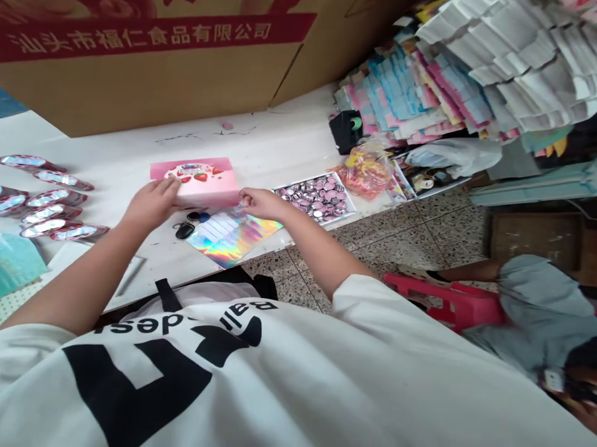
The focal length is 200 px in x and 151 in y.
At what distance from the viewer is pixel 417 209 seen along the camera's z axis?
196.0 centimetres

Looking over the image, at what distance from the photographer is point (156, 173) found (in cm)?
36.6

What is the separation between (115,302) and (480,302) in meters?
1.762

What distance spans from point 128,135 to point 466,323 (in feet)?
6.339

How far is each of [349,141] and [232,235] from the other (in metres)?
0.518

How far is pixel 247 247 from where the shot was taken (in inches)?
21.56

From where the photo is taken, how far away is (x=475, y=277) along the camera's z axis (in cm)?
154.6

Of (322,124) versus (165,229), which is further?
(322,124)

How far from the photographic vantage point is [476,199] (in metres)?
2.242

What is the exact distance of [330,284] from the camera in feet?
1.130

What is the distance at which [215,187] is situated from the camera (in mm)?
376

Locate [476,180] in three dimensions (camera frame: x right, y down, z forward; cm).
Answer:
(133.0, -45.7, 203.6)

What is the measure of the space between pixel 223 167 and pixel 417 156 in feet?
1.980

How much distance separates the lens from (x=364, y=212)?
0.749 metres

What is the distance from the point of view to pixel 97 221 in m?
0.374

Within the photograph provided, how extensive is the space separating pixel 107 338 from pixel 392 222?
6.195 ft

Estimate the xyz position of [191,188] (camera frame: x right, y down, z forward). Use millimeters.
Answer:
(-217, -97, 359)

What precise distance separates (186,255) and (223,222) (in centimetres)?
15.8

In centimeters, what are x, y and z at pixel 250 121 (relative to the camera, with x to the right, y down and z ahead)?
(-14.4, -40.6, 56.7)

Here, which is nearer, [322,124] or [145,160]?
[145,160]
